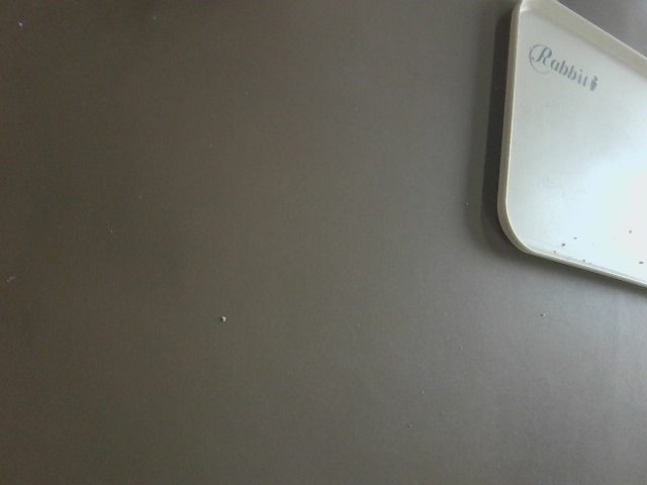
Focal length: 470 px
Query: Which has the larger distance to the camera, the point at x=65, y=207 or the point at x=260, y=287? Answer in a sentence.
Result: Of the pair the point at x=65, y=207 and the point at x=260, y=287, the one farther out is the point at x=260, y=287.
Query: I wonder if the point at x=631, y=189 is further away from the camera than the point at x=272, y=414.
Result: Yep
Query: Estimate how far from the lens the point at x=67, y=67 is. Use a full sentence.
Result: The camera's distance to the point at x=67, y=67 comes out to 23.4 centimeters.
Query: delta depth the point at x=233, y=303 vs the point at x=12, y=353? Answer in a sentence.
Result: Measured from the camera, the point at x=233, y=303 sits behind the point at x=12, y=353 by 4.7 centimeters.
Query: What's the length of the vector from the point at x=67, y=67 to the point at x=12, y=353? Answer in a sentence.
Result: The point at x=12, y=353 lies at a distance from the point at x=67, y=67 of about 14.0 centimeters.
Query: I want to know how far the point at x=631, y=189 is from the point at x=260, y=287. Answer in a sentence.
Result: The segment joining the point at x=631, y=189 and the point at x=260, y=287 has a length of 36.5 centimeters.
